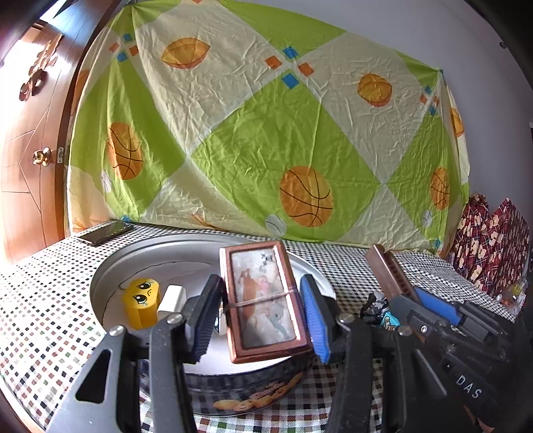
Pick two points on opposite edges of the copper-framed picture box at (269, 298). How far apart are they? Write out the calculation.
Real span: about 4.1 cm
Edges: (224, 307), (298, 294)
Apparent span = sqrt((298 - 224)^2 + (307 - 294)^2) = 75 px
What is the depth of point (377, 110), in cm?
45.4
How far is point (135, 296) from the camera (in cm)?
17.9
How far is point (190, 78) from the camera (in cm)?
39.8
